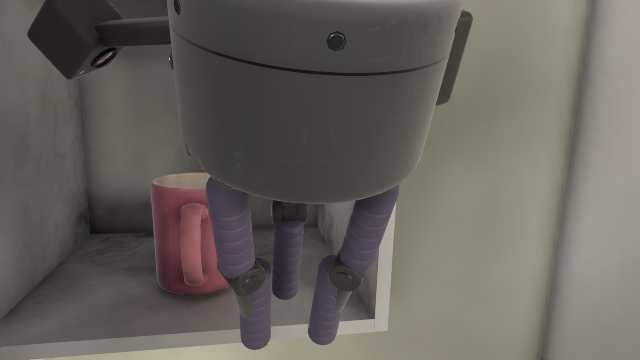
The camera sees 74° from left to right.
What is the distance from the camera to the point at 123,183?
515mm

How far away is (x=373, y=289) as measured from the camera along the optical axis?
34.0cm

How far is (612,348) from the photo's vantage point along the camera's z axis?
1.852 ft

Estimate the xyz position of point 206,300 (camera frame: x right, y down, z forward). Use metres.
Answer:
(-0.097, 0.103, 0.361)

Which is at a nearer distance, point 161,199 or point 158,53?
point 161,199

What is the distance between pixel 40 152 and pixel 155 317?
0.194 metres

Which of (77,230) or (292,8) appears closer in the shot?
(292,8)

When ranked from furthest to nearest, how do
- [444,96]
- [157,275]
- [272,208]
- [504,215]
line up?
[504,215] → [157,275] → [272,208] → [444,96]

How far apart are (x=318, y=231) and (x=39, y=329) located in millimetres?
322

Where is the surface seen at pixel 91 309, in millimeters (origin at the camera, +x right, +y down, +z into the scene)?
(-184, 104, 340)

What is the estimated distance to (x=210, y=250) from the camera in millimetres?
362

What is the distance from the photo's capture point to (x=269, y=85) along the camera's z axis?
9.7cm

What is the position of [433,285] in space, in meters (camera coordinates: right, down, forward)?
(0.169, 0.157, 0.632)

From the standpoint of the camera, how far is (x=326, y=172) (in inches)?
4.35

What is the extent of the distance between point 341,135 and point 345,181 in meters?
0.014

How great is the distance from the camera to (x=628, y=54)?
538 millimetres

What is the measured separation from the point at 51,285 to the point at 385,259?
29.8 cm

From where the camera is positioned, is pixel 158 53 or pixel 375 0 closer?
pixel 375 0

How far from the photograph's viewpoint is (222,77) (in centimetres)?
10.1

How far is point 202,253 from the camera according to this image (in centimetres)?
35.9

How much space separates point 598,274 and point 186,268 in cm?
55.6

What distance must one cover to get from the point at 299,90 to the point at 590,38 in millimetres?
654

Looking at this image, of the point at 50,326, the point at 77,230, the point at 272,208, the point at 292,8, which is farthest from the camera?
the point at 77,230
